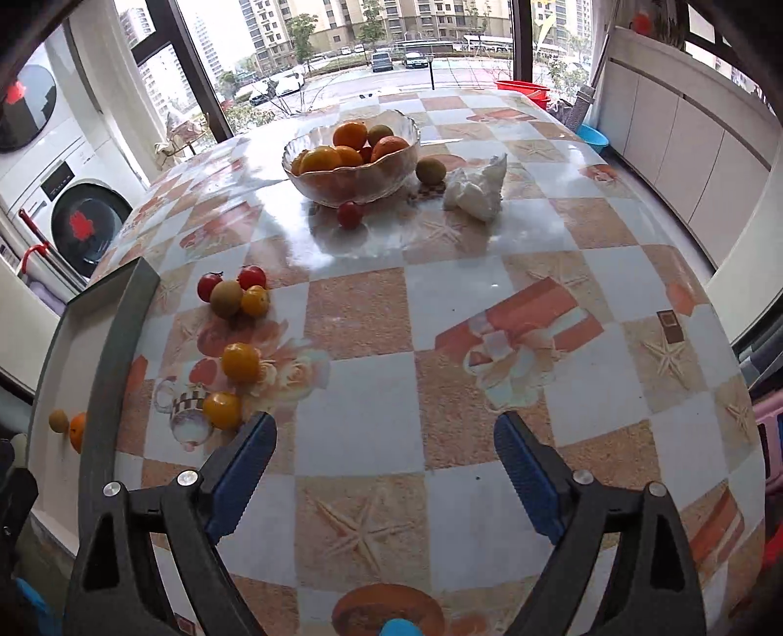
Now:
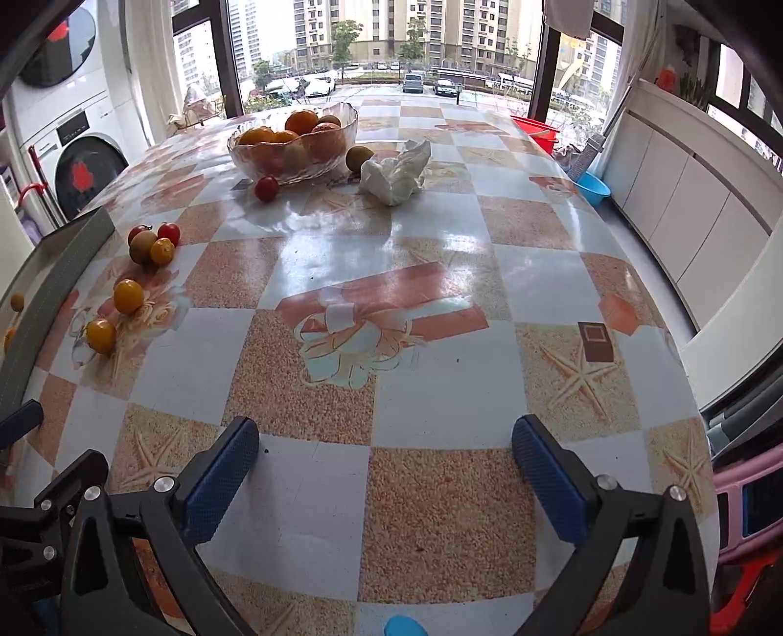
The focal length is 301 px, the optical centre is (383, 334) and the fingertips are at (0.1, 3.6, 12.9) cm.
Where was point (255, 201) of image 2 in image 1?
[337, 228]
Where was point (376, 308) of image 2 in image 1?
[522, 331]
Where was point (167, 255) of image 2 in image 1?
[265, 305]
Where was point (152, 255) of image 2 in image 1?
[245, 307]
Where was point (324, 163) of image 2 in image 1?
[399, 180]
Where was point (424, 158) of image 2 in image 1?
[503, 170]
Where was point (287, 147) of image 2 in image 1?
[361, 170]
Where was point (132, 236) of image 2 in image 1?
[207, 289]
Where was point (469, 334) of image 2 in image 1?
[594, 340]
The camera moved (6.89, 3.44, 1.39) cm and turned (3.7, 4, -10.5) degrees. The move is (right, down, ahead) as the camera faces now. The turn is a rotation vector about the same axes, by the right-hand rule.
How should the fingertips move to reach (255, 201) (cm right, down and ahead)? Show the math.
Same point in image 1: (337, 228)
Lens distortion: too large to triangulate
Depth by eye ≈ 21.8 cm
Right of the camera ≈ -10.7 cm
Down from the camera ≈ -11.2 cm
Offset = (right, down, depth) - fingertips = (-10.7, -11.2, 21.8) - (0.1, 3.6, 12.9) = (-10.8, -14.8, 8.9) cm
Between the fingers? no
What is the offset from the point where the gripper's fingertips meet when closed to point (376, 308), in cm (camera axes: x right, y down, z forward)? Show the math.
Same point in image 1: (522, 331)
Lens distortion: too large to triangulate
Depth by eye ≈ 14.8 cm
Right of the camera = (x - centre x) × depth / focal length = (376 - 383) × 14.8 / 301 = -0.3 cm
Down from the camera = (y - centre y) × depth / focal length = (308 - 334) × 14.8 / 301 = -1.3 cm
Offset = (right, down, depth) - fingertips = (-0.3, -1.3, 14.8) - (0.1, 3.6, 12.9) = (-0.4, -4.9, 1.9) cm
Between the fingers? no
